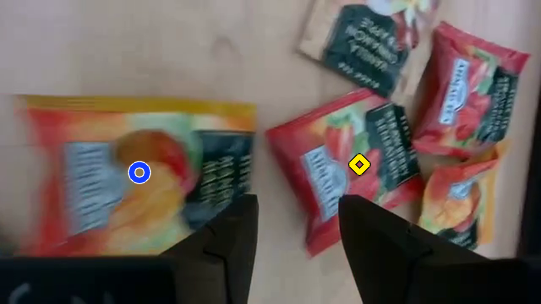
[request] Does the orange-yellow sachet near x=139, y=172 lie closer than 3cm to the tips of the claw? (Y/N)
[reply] N.
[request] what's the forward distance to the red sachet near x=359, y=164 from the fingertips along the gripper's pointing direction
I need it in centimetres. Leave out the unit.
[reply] 2.5
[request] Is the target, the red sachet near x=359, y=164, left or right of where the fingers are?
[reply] right
